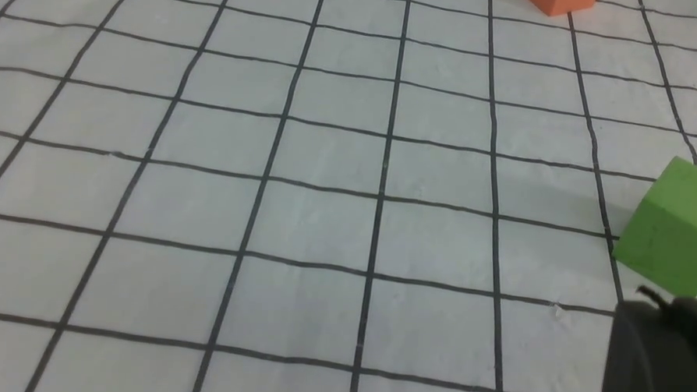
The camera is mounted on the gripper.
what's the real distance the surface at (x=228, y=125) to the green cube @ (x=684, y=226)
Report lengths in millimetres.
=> 186
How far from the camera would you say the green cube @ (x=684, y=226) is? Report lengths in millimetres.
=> 250
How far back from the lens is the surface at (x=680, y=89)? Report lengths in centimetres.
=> 36.6
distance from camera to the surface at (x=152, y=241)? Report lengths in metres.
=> 0.260
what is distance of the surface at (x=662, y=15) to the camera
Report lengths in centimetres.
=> 41.6
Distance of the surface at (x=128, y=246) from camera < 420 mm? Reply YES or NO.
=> YES
